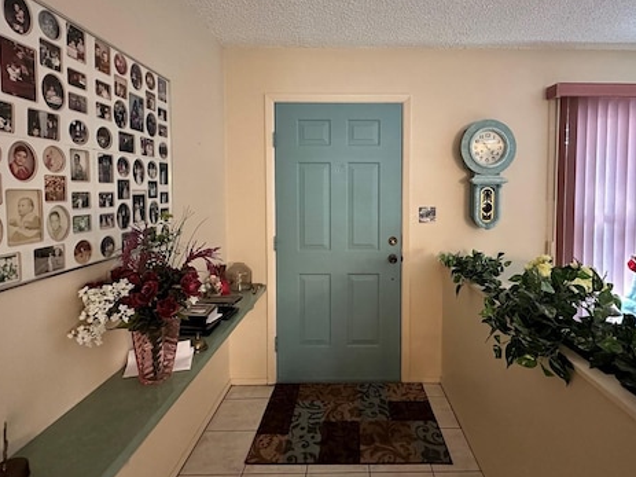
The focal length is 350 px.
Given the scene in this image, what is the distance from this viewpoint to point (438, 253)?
2413 mm

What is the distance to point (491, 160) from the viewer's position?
7.33 feet

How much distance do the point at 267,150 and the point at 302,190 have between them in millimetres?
371

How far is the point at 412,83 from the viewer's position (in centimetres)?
225

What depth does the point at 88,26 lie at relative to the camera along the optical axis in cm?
114

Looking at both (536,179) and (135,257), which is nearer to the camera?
(135,257)

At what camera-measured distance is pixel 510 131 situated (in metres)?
2.20

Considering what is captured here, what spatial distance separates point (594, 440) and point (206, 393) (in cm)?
198

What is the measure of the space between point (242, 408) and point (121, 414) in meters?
1.38

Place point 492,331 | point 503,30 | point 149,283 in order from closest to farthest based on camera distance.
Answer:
point 149,283 < point 492,331 < point 503,30

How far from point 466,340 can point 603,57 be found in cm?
216

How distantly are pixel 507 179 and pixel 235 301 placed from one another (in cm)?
193

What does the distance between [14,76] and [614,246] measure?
10.5 feet

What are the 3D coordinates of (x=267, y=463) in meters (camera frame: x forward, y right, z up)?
(1.92, -0.24, -1.13)

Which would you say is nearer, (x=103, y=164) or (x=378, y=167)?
(x=103, y=164)

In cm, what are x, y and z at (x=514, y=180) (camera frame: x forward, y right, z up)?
(230, 142, 42)

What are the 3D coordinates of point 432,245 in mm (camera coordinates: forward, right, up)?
(2406, 827, -39)

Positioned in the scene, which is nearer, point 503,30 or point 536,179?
point 503,30

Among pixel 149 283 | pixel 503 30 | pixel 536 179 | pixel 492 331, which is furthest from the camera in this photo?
pixel 536 179

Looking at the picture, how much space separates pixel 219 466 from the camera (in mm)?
1936

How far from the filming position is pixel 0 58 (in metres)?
0.87

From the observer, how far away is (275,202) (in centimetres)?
247

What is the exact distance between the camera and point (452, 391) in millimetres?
2251
